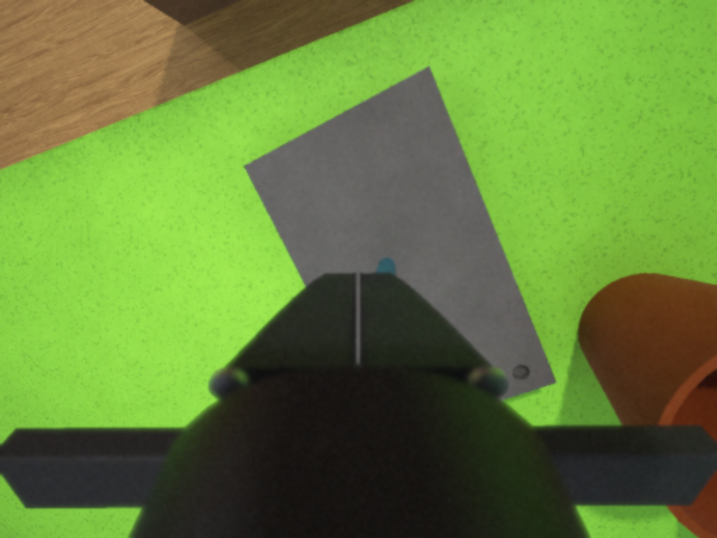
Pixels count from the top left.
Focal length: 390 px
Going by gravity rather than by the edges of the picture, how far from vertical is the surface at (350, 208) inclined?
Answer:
Approx. 90°
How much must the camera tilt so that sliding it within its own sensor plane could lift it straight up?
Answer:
Approx. 73°
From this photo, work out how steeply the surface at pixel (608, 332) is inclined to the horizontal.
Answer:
Approx. 82°
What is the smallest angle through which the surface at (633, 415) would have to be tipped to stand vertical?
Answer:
Approx. 8°
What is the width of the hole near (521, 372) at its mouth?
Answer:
Approx. 7 mm
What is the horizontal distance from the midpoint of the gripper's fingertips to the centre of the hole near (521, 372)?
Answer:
Approx. 81 mm
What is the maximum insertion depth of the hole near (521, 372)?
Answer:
Approx. 4 mm
